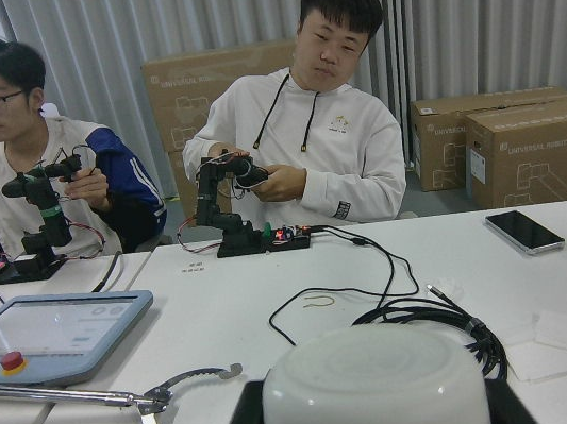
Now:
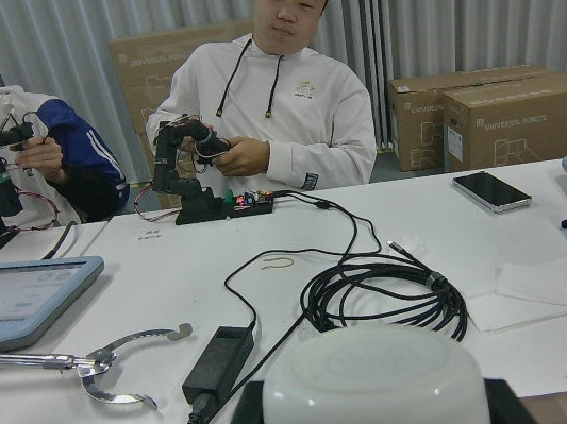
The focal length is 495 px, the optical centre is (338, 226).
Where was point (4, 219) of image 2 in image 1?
[54, 248]
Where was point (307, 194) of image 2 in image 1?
[344, 230]
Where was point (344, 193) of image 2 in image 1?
[379, 229]
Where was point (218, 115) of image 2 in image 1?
[255, 147]
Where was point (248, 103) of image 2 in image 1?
[285, 137]
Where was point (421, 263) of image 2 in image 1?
[460, 307]
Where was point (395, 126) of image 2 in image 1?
[417, 146]
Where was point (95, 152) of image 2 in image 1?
[136, 179]
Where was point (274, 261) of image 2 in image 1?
[316, 300]
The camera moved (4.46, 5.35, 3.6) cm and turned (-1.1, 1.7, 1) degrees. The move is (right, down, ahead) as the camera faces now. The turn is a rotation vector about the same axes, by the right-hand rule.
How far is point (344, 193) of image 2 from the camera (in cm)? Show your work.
Same point in image 1: (379, 229)
Lens distortion: small
Without the rotation = (379, 229) rotated by (1.1, -1.7, -1) degrees = (364, 219)
Disparity in y = 219 - 193 = 26 px
Pixels from centre = 219 - 226 = -7 px
Depth = (focal length * move down - pixels from centre * move ahead) / disparity = (495 * 5.35 - (-7) * 3.6) / 26 = (2648.25 - (-25.2)) / 26 = 2673.45 / 26 = 102.8 cm
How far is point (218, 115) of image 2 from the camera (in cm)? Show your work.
Same point in image 1: (255, 147)
Lens distortion: small
Without the rotation = (255, 147) rotated by (1.1, -1.7, -1) degrees = (238, 138)
Disparity in y = 138 - 115 = 23 px
Pixels from centre = 138 - 226 = -88 px
Depth = (focal length * move down - pixels from centre * move ahead) / disparity = (495 * 5.35 - (-88) * 3.6) / 23 = (2648.25 - (-316.8)) / 23 = 2965.05 / 23 = 128.9 cm
